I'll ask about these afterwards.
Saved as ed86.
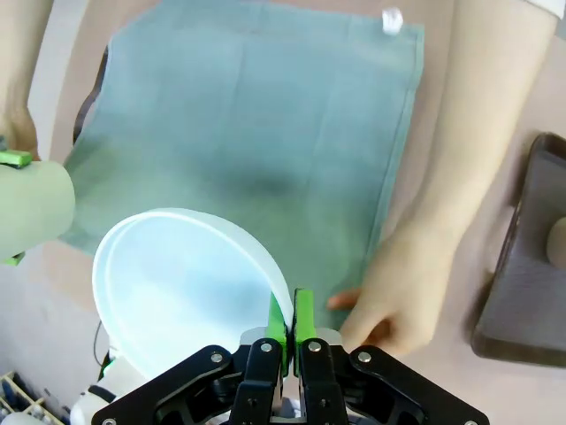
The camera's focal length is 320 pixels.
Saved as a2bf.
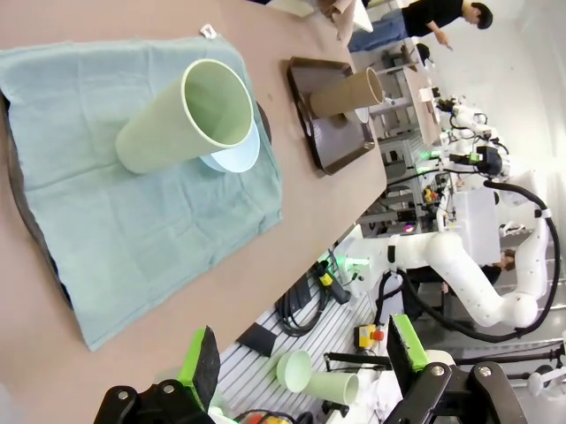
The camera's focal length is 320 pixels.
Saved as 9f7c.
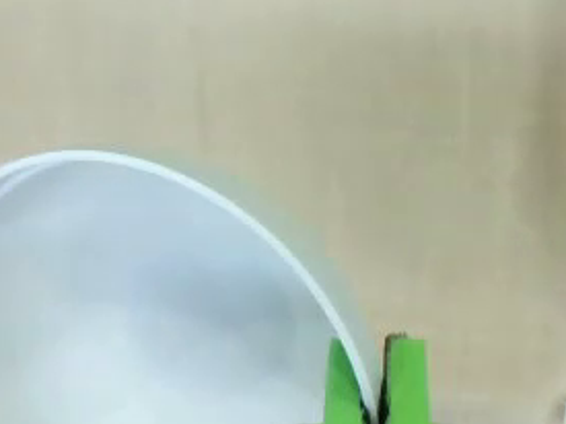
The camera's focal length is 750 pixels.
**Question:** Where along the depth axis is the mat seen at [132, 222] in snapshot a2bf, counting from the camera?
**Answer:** 13.8 in

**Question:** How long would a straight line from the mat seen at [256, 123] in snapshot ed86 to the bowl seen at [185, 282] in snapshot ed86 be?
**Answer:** 9.5 in

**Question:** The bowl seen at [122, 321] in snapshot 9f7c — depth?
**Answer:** 7.6 in

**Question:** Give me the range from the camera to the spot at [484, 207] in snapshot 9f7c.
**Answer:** 13.3 in

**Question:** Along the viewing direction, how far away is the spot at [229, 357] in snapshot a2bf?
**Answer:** 25.7 in

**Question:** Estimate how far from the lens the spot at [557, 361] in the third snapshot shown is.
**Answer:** 13.8 in

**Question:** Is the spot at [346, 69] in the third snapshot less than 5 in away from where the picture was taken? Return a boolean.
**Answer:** false

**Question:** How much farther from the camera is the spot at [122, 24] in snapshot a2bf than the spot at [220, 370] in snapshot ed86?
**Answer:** 9.4 in

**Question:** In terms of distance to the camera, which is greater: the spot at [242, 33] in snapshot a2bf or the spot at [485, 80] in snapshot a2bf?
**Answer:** the spot at [485, 80] in snapshot a2bf

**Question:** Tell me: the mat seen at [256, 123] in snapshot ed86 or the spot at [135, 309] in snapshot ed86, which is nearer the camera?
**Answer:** the spot at [135, 309] in snapshot ed86

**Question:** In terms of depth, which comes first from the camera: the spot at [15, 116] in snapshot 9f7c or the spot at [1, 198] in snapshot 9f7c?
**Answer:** the spot at [1, 198] in snapshot 9f7c

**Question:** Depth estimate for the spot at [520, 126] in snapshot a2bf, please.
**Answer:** 149.7 in

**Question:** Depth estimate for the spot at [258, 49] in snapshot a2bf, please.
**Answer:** 22.9 in

